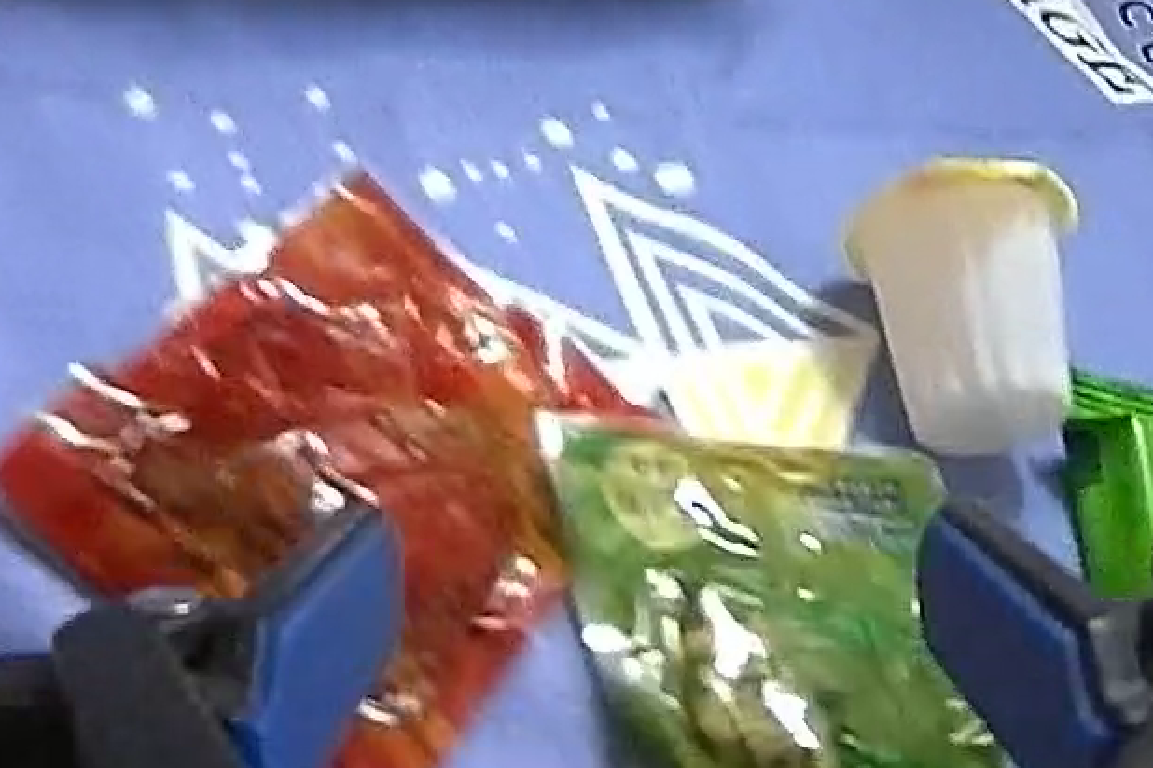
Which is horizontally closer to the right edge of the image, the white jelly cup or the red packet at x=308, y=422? The white jelly cup.
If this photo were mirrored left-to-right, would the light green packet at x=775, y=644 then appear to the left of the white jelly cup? No.
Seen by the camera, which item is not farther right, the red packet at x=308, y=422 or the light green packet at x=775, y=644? The red packet.
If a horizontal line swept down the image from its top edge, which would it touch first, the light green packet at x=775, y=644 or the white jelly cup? The white jelly cup.
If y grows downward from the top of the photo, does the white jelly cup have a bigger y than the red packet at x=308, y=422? No.
